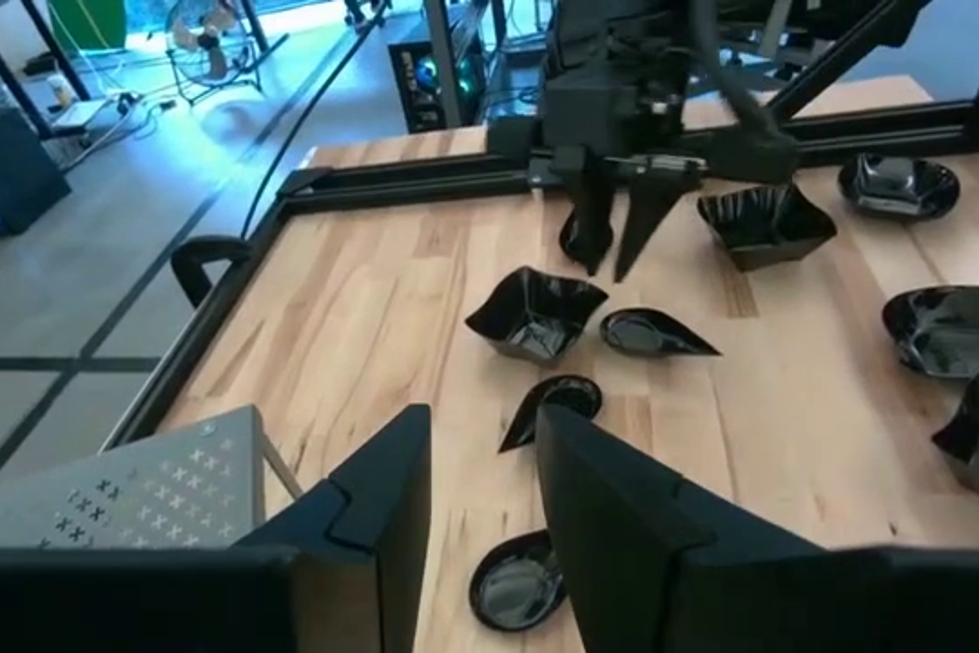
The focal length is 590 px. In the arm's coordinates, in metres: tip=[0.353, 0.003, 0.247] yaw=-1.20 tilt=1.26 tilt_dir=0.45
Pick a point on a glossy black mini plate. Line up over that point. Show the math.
Glossy black mini plate: at (947, 320)
Spot straight below the gripper: below the picture
Error right in the picture ≈ 0.286 m
Error up in the picture ≈ 0.238 m
Picture right, in the arm's axes = (cos(yaw), sin(yaw)) = (cos(-1.20), sin(-1.20)) = (0.362, -0.932)
Picture up, in the arm's axes = (-sin(yaw), cos(yaw)) = (0.932, 0.362)
Move = error right * picture right + error up * picture up = 0.286 * (0.362, -0.932) + 0.238 * (0.932, 0.362) = (0.325, -0.180) m
New position = tip + move = (0.353, 0.003) + (0.325, -0.180) = (0.678, -0.177) m
Distance to move = sqrt(0.325^2 + (-0.180)^2) = 0.372 m
Already lined up (within 0.02 m)? 0.372 >= 0.02, so no
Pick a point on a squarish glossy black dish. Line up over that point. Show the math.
Squarish glossy black dish: at (532, 316)
Spot straight below the gripper: below the picture
Error right in the picture ≈ 0.016 m
Error up in the picture ≈ 0.309 m
Picture right, in the arm's axes = (cos(yaw), sin(yaw)) = (cos(-1.20), sin(-1.20)) = (0.362, -0.932)
Picture up, in the arm's axes = (-sin(yaw), cos(yaw)) = (0.932, 0.362)
Move = error right * picture right + error up * picture up = 0.016 * (0.362, -0.932) + 0.309 * (0.932, 0.362) = (0.294, 0.097) m
New position = tip + move = (0.353, 0.003) + (0.294, 0.097) = (0.647, 0.100) m
Distance to move = sqrt(0.294^2 + 0.097^2) = 0.310 m
Already lined up (within 0.02 m)? 0.310 >= 0.02, so no
